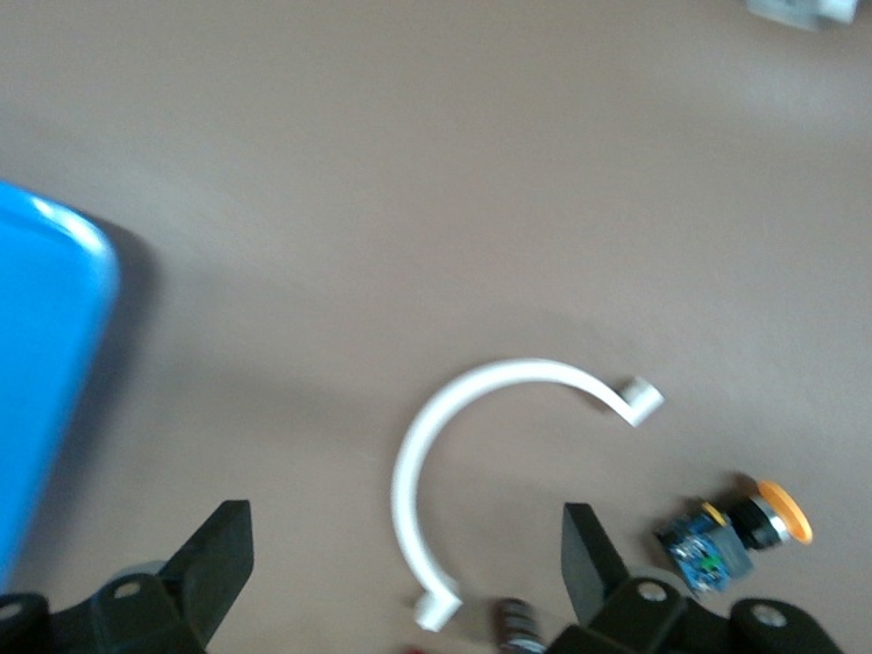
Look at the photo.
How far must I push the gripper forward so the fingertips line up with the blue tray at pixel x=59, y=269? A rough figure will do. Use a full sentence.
Looking down the gripper's axis, the fingertips are behind the blue tray at pixel x=59, y=269 by 17 cm.

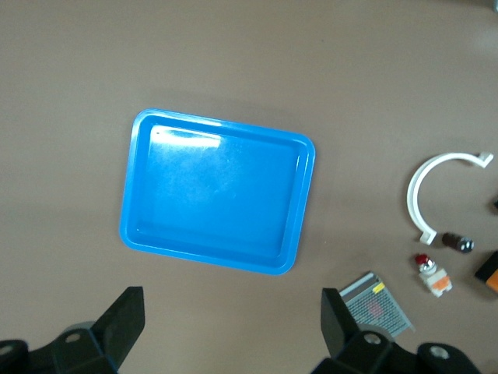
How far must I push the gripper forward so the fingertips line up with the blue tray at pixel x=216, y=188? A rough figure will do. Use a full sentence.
Looking down the gripper's axis, the fingertips are behind the blue tray at pixel x=216, y=188 by 42 cm.

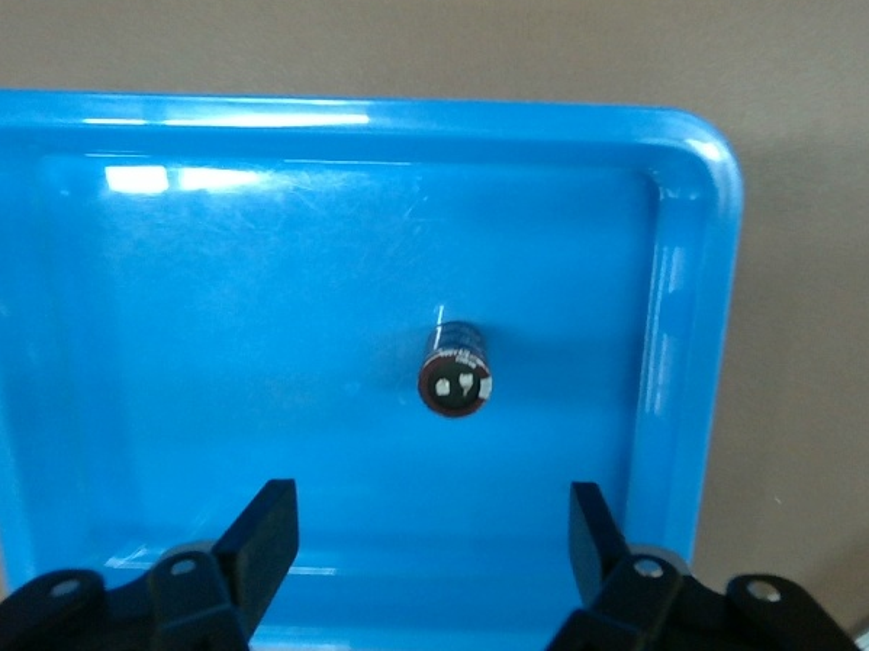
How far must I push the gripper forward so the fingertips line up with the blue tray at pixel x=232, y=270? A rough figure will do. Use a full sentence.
Looking down the gripper's axis, the fingertips are behind the blue tray at pixel x=232, y=270 by 11 cm.

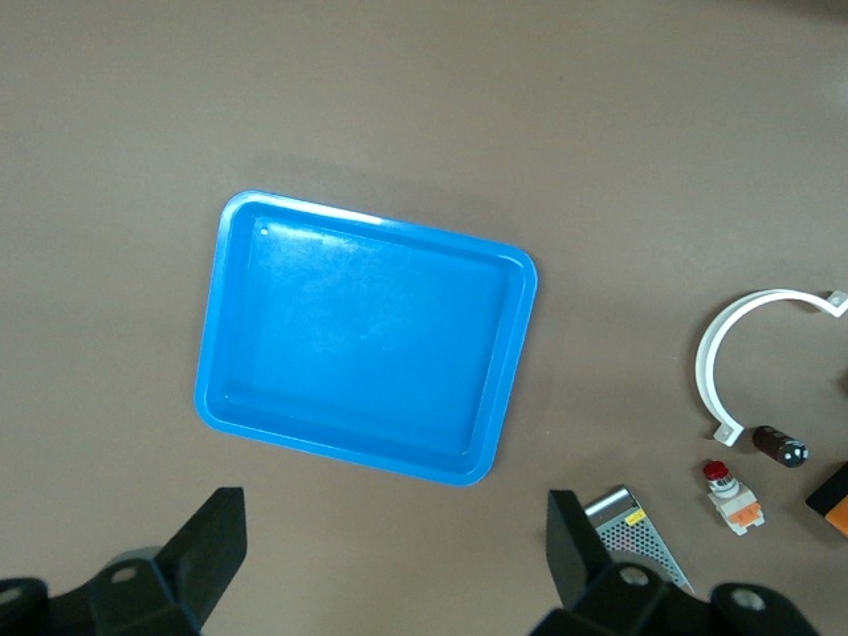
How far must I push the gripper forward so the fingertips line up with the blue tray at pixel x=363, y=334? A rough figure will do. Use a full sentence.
Looking down the gripper's axis, the fingertips are behind the blue tray at pixel x=363, y=334 by 41 cm.

